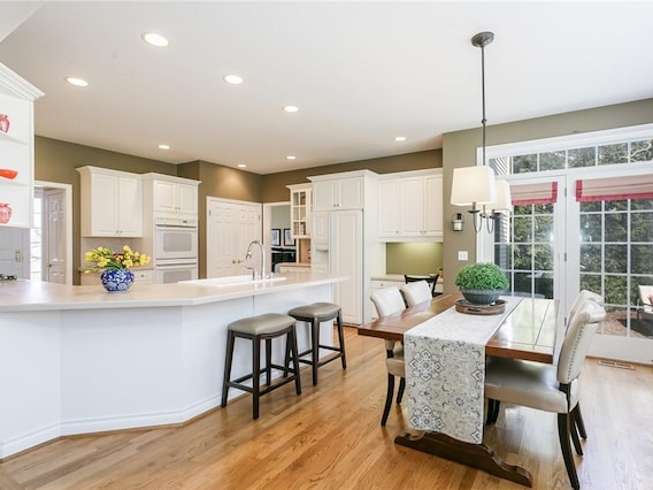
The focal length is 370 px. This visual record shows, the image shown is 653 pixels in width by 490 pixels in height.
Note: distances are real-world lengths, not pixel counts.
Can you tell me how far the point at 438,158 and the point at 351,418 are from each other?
402cm

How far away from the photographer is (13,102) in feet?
8.41

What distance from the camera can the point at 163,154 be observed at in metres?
5.93

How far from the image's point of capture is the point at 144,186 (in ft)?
19.0

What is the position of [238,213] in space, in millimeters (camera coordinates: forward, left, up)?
(6910, 1622, 588)

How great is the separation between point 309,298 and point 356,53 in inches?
89.7

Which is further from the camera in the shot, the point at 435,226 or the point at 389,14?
the point at 435,226

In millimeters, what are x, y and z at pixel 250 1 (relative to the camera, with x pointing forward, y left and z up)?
(2197, 448, 1438)

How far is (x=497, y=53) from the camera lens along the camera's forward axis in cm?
271

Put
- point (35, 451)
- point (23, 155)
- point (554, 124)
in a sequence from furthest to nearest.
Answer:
point (554, 124) > point (23, 155) > point (35, 451)

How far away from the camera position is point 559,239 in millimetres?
3954

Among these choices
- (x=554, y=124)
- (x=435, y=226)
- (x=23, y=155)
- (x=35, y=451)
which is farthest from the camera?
(x=435, y=226)

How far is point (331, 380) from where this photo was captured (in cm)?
334

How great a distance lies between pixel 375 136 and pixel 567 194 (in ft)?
7.74

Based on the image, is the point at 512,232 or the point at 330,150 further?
the point at 330,150

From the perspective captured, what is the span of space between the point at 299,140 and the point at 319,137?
31 cm

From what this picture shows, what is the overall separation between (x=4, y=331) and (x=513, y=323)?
3.01 m

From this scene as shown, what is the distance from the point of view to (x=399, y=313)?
261 cm

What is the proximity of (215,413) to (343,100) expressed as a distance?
299 centimetres

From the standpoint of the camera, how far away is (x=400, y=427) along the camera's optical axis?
245 centimetres

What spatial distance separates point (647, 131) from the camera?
3464mm

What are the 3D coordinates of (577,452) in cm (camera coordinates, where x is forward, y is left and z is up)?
(206, -145, -120)

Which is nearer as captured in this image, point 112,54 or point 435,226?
point 112,54
